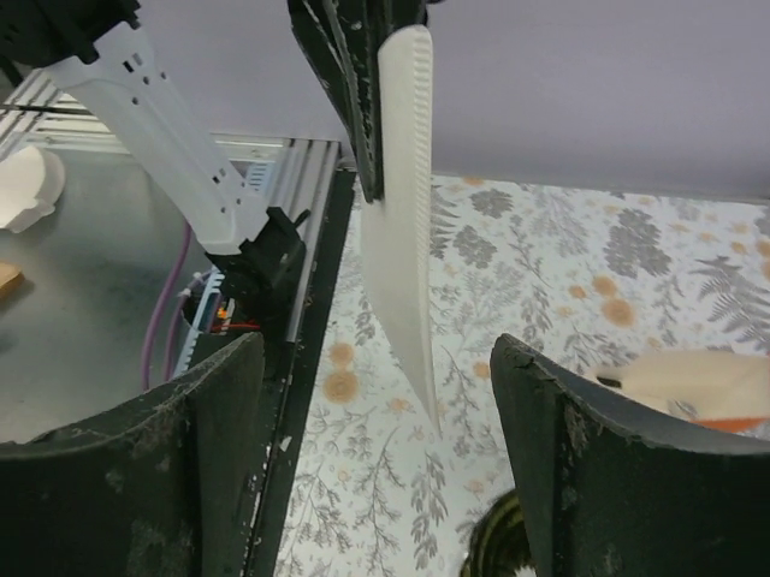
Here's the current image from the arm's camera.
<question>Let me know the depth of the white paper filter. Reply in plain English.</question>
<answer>The estimated depth of the white paper filter from the camera is 6.0 inches.</answer>
